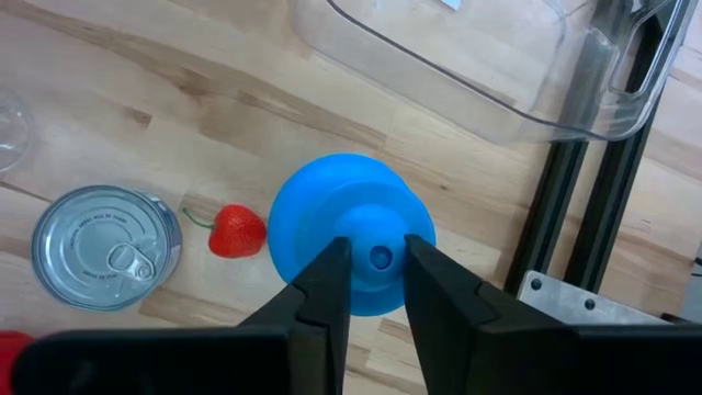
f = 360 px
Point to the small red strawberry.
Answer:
(236,230)
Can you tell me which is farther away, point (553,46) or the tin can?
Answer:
Point (553,46)
